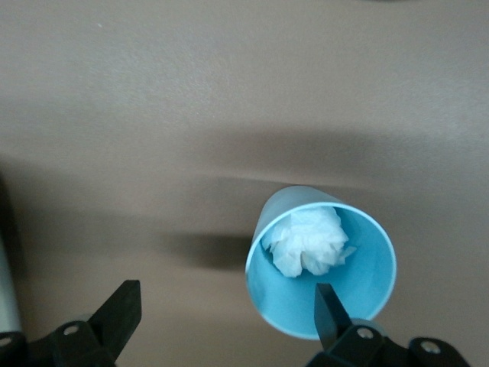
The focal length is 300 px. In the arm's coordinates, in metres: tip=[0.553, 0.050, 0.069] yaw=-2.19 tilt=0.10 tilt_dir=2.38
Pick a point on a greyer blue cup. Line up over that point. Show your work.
Greyer blue cup: at (362, 283)
Spot straight below the gripper: (235, 248)
Error right in the image ≈ 0.078 m
Error up in the image ≈ 0.000 m
Image right, in the arm's axes = (cos(yaw), sin(yaw)) = (cos(-2.19), sin(-2.19)) = (-0.580, -0.814)
Image up, in the arm's axes = (-sin(yaw), cos(yaw)) = (0.814, -0.580)
Move = error right × image right + error up × image up = 0.078 × (-0.580, -0.814) + 0.000 × (0.814, -0.580) = (-0.045, -0.063) m
New position = tip + move = (0.553, 0.050) + (-0.045, -0.063) = (0.508, -0.013) m
Length of the move = √((-0.045)² + (-0.063)²) = 0.077 m
Lined up to begin with (within 0.02 m)? 0.077 ≥ 0.02, so no
